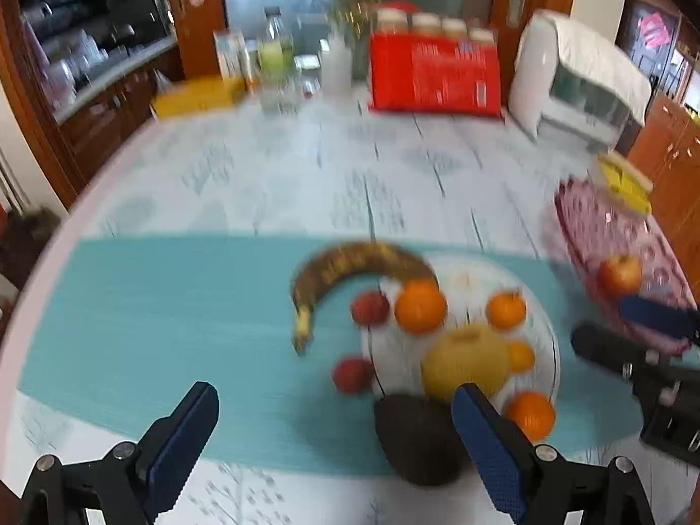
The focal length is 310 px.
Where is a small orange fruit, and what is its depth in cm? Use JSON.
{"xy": [419, 304], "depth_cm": 24.8}
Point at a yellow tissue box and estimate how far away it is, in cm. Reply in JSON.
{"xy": [201, 95], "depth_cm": 48.3}
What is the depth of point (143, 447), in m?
0.069
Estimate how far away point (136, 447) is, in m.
0.069
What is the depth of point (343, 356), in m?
0.259
